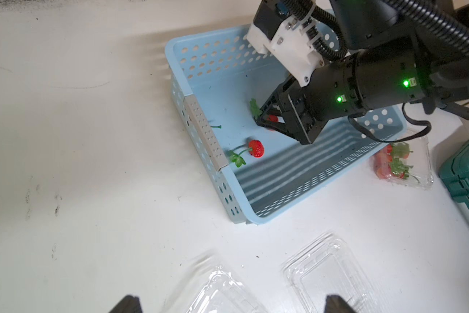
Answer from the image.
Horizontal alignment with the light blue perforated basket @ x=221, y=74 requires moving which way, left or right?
Left
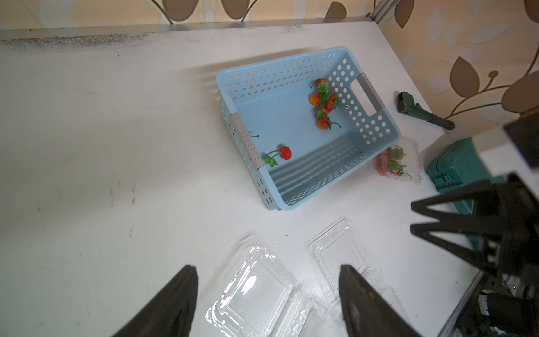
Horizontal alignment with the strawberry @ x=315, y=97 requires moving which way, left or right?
Right
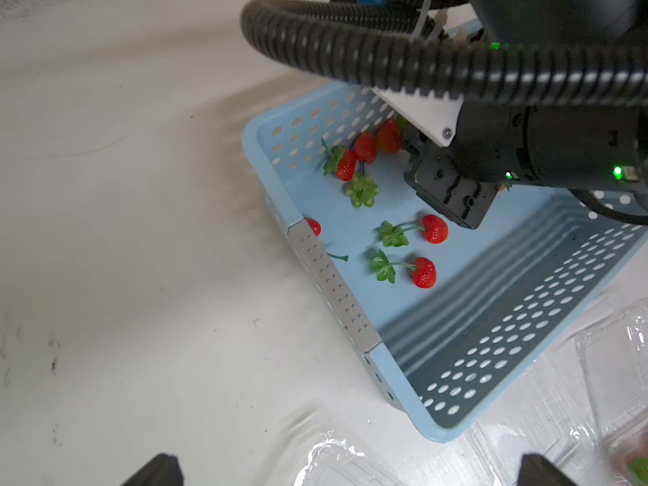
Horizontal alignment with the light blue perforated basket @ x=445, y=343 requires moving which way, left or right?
Right
